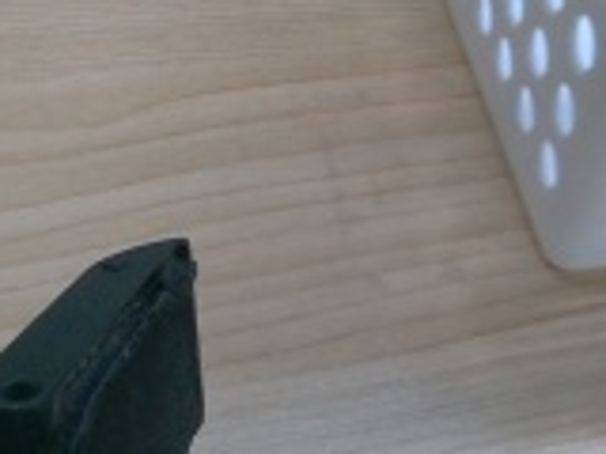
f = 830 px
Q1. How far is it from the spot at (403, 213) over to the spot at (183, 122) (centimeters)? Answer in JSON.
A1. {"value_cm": 5.5}

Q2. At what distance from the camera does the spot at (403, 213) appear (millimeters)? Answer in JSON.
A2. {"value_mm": 180}

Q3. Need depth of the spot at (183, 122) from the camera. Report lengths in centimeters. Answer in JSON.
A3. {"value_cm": 19.5}

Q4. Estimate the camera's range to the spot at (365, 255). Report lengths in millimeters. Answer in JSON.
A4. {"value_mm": 174}

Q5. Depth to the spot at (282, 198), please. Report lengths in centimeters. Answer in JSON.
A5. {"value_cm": 18.2}

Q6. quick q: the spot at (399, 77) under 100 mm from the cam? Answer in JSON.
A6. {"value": false}

